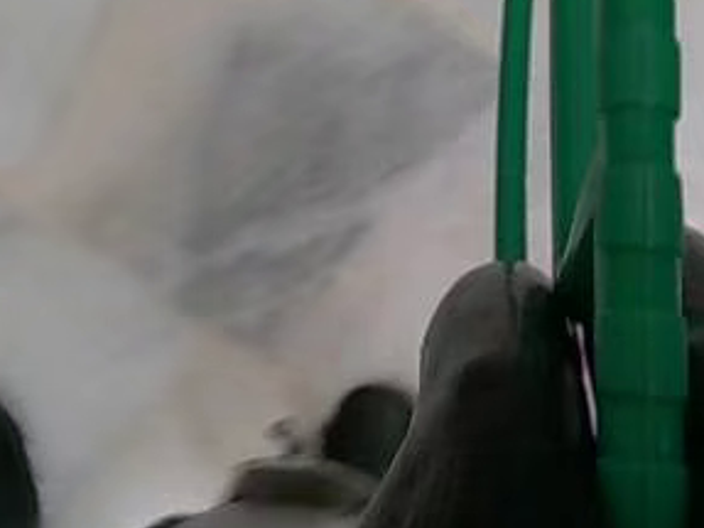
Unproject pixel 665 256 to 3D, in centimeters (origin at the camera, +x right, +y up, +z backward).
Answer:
(2.0, 0.0, -6.2)

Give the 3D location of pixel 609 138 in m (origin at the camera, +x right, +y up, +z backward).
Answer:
(0.017, 0.008, -0.065)

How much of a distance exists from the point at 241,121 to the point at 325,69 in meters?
0.06

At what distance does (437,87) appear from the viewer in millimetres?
632

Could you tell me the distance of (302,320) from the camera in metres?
0.66

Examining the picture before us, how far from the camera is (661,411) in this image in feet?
0.20

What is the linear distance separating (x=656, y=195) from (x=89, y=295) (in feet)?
2.10

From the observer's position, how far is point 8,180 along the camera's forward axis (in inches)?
26.61

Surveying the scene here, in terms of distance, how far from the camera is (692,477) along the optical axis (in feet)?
0.20

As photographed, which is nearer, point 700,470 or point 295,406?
point 700,470

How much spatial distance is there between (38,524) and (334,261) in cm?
26.5

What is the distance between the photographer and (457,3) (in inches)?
24.67

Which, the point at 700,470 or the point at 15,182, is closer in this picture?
the point at 700,470

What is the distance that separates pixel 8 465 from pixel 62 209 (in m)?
0.17

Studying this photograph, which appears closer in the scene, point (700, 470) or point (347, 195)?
point (700, 470)

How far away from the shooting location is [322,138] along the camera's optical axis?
64.5cm

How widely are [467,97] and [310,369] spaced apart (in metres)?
0.20

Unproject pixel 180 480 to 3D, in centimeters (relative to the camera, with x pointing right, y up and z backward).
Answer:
(-11.3, -14.3, -67.3)

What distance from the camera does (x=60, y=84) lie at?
2.190 ft

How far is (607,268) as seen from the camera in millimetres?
64

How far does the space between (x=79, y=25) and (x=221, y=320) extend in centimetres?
21.1
